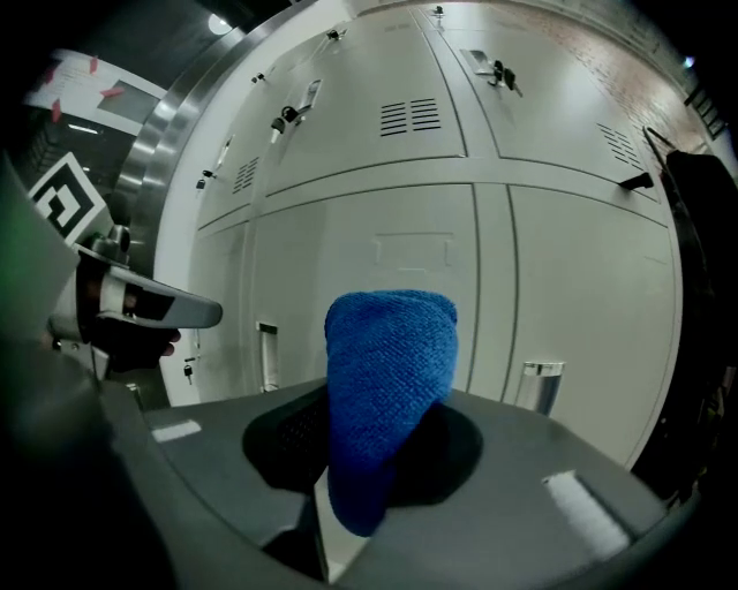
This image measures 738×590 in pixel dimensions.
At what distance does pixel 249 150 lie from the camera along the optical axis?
0.248m

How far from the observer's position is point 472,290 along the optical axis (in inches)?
4.87

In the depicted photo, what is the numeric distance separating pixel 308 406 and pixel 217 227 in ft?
1.261

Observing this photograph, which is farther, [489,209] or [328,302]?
[328,302]

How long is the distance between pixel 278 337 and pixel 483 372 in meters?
0.215

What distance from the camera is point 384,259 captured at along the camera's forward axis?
0.489ft

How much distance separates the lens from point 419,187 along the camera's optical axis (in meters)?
0.139

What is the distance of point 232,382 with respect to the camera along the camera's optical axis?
0.784ft

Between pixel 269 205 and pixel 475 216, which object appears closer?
pixel 475 216

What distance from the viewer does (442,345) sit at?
64mm

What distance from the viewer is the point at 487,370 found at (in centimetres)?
11.7

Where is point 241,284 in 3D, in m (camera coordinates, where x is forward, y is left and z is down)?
(0.223, 0.189, -0.013)

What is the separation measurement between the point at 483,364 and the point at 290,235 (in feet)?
0.767

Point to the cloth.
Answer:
[386,370]

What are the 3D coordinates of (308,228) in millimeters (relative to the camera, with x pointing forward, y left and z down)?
(180, 67, -71)

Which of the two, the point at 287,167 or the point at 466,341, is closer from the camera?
the point at 466,341

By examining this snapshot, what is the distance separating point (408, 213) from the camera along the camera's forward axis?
14.2 centimetres

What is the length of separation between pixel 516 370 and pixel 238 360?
350mm
